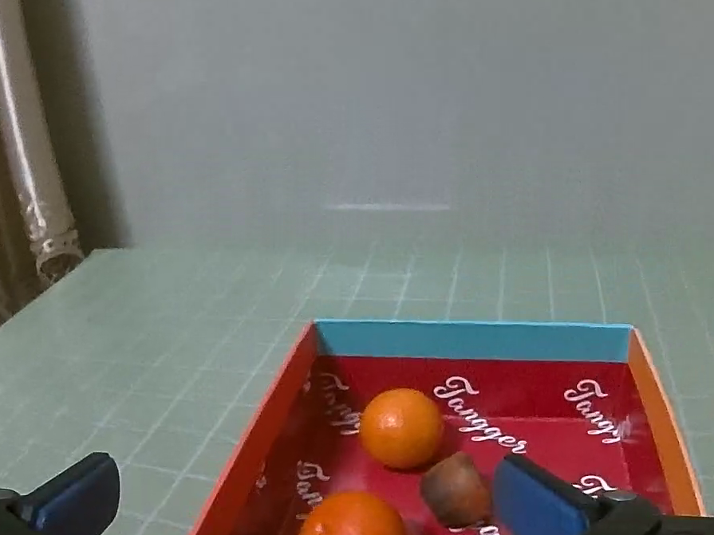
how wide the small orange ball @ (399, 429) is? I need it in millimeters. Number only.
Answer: 38
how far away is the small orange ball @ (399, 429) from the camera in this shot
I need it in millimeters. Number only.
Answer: 264
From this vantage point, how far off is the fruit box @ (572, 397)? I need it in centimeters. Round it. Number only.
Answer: 28
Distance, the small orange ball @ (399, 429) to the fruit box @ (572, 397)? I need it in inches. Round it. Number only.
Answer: 4
